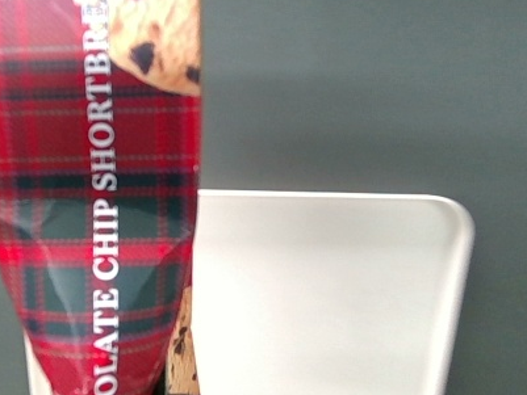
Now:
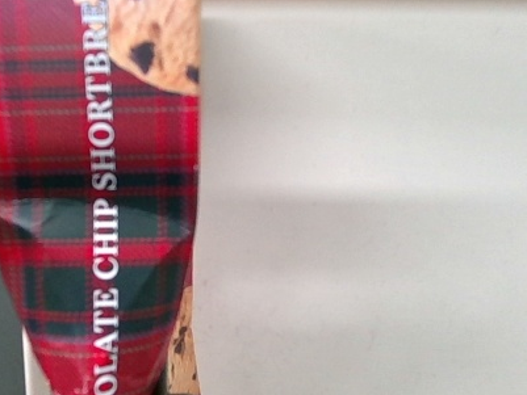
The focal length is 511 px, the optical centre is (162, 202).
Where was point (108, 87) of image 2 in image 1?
moved
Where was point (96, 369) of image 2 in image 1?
moved
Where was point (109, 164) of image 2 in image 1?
moved
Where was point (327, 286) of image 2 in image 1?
hidden
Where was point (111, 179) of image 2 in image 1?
moved
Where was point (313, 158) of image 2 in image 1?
hidden
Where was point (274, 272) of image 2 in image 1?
hidden
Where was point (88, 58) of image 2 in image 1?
moved
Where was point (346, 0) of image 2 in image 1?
hidden
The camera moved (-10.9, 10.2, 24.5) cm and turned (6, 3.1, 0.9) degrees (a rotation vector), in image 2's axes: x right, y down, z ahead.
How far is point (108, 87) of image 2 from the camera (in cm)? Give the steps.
Match in image 1: it moved, so can't triangulate
Depth: about 8.5 cm
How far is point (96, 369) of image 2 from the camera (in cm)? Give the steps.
Match in image 1: it moved, so can't triangulate
Depth: about 8.8 cm
